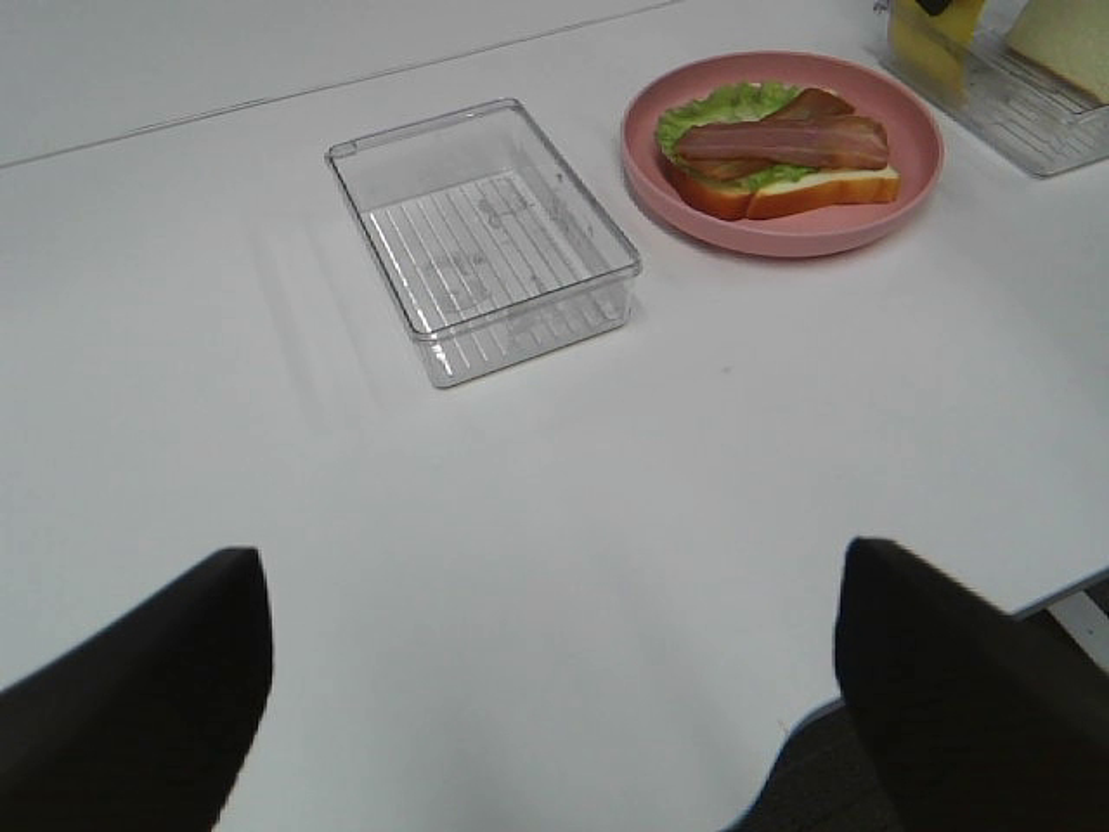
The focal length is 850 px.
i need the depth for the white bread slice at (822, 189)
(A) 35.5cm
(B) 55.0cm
B

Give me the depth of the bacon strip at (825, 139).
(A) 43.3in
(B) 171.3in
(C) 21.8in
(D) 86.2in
C

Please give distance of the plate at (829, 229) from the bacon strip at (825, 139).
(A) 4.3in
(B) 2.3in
B

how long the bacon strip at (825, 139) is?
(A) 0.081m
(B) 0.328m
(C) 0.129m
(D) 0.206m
C

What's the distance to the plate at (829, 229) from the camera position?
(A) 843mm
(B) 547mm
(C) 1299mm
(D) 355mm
B

